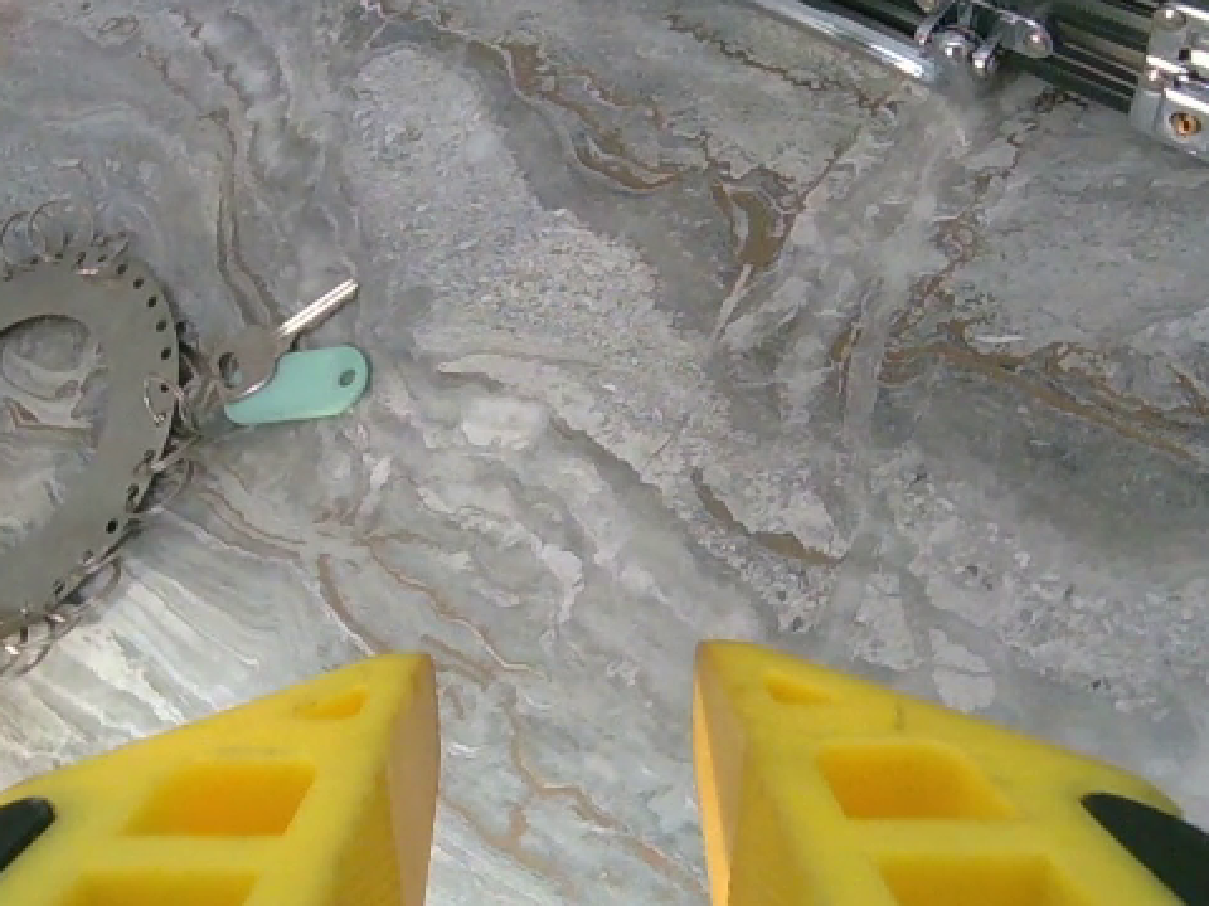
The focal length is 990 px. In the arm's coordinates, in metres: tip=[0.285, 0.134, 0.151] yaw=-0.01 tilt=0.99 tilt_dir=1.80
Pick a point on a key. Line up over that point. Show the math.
Key: pixel (293, 383)
Where the gripper would land: (790, 785)
Offset right in the picture ~ -0.131 m
Offset up in the picture ~ 0.114 m
Picture right, in the arm's axes = (cos(yaw), sin(yaw)) = (cos(-0.01), sin(-0.01)) = (1.000, -0.010)
Picture up, in the arm's axes = (-sin(yaw), cos(yaw)) = (0.010, 1.000)
Move = offset right * picture right + offset up * picture up = -0.131 * (1.000, -0.010) + 0.114 * (0.010, 1.000) = (-0.130, 0.115) m
New position = tip + move = (0.285, 0.134) + (-0.130, 0.115) = (0.155, 0.249) m
Distance to move = sqrt((-0.130)**2 + 0.115**2) = 0.174 m
Already lined up (within 0.02 m)? 0.174 >= 0.02, so no
